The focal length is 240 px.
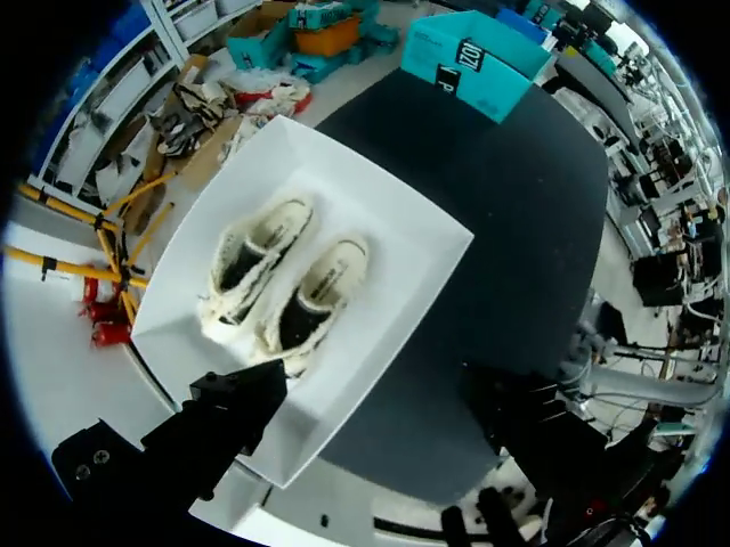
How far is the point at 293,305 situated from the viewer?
0.940ft

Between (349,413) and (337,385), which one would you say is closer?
(349,413)

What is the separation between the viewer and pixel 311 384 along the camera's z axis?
35.0 centimetres

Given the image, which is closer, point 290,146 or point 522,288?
point 290,146

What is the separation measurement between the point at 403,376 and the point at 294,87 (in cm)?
168.3

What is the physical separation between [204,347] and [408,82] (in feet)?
2.305

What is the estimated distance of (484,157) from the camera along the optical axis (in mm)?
409

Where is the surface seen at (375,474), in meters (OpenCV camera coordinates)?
(0.000, 0.350, 0.337)

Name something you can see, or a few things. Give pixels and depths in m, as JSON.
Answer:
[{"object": "shoes", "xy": [325, 291], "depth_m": 0.339}, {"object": "white box", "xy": [411, 244], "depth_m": 0.377}]

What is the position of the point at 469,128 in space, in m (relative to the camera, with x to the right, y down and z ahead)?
(0.202, -0.334, 0.415)

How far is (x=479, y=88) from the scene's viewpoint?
0.358 m

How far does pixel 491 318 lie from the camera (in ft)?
1.235

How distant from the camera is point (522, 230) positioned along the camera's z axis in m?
0.397

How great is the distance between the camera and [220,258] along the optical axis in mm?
274

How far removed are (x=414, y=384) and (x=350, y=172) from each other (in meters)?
0.328

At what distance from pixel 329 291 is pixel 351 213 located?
132mm

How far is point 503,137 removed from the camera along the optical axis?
42.0cm
